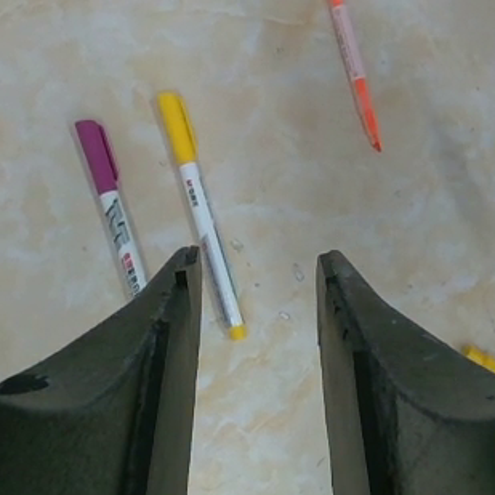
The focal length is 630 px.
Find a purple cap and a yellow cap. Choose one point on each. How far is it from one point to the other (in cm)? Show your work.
Purple cap: pixel (95, 144), depth ≈ 33.7 cm
Yellow cap: pixel (173, 109), depth ≈ 35.0 cm
Difference across the image ≈ 4.6 cm
Depth difference = 35.0 − 33.7 = 1.3 cm
Distance = √(difference across the image² + depth difference²) = √(4.6² + 1.3²) = 4.8 cm
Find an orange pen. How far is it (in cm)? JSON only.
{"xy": [340, 16], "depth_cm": 38.6}
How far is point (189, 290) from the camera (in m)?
0.120
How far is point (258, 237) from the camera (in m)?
0.356
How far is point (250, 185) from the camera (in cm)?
36.1
